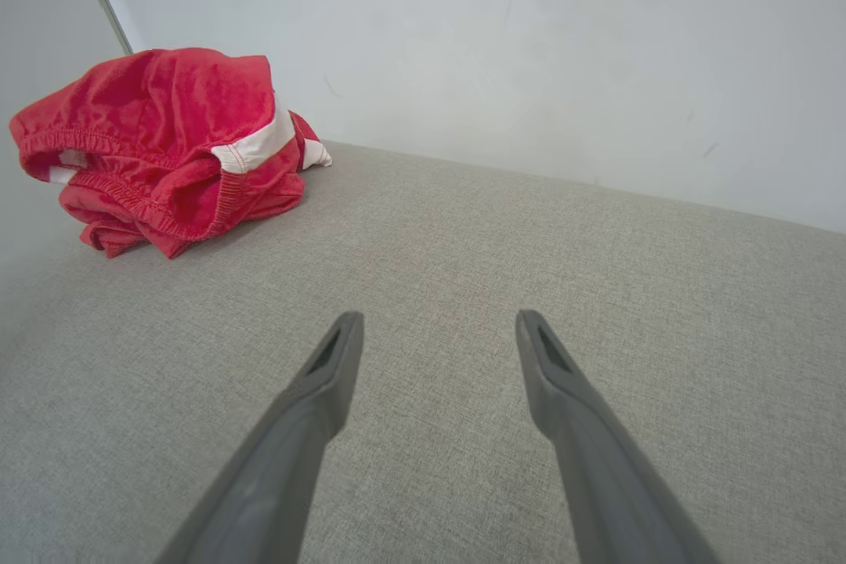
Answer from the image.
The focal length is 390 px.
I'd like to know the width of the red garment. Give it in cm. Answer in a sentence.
The real-world width of the red garment is close to 18.0 centimeters.

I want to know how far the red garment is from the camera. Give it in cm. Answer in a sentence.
The red garment is at a depth of 30.3 centimeters.

